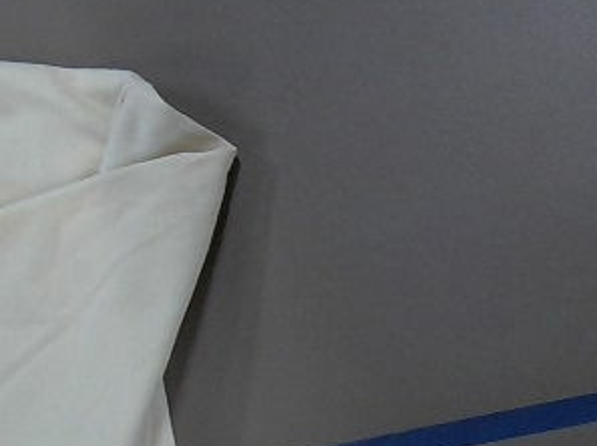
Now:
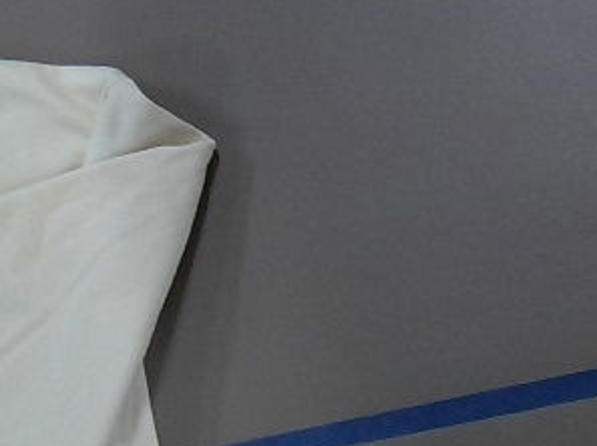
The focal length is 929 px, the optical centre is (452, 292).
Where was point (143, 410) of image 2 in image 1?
[163, 427]
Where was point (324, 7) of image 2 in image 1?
[348, 8]
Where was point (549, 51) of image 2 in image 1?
[583, 55]
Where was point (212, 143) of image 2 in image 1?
[232, 150]
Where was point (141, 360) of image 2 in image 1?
[161, 376]
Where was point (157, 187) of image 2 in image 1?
[176, 196]
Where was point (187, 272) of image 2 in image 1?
[208, 283]
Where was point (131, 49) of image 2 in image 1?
[146, 51]
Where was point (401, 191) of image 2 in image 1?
[429, 201]
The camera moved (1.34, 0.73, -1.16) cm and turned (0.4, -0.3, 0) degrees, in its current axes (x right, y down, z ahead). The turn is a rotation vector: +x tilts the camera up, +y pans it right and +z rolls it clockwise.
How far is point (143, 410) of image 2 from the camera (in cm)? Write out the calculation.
In image 1: (163, 427)
Lens distortion: small
With the camera's turn undone = (163, 427) rotated by (-0.4, 0.3, 0) degrees = (168, 433)
Disparity in x = 168 − 143 = 25 px
Pixels from centre = 168 − 452 = -284 px
Depth = (focal length × move right − pixels from centre × move ahead) ÷ disparity = (929 × 1.34 − (-284) × (-1.16)) ÷ 25 = (1244.86 − 329.44) ÷ 25 = 915.42 ÷ 25 = 36.6 cm
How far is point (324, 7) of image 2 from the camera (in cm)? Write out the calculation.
In image 1: (348, 8)
Lens distortion: small
With the camera's turn undone = (348, 8) rotated by (-0.4, 0.3, 0) degrees = (353, 15)
Disparity in x = 353 − 324 = 29 px
Pixels from centre = 353 − 452 = -99 px
Depth = (focal length × move right − pixels from centre × move ahead) ÷ disparity = (929 × 1.34 − (-99) × (-1.16)) ÷ 29 = (1244.86 − 114.84) ÷ 29 = 1130.02 ÷ 29 = 39.0 cm
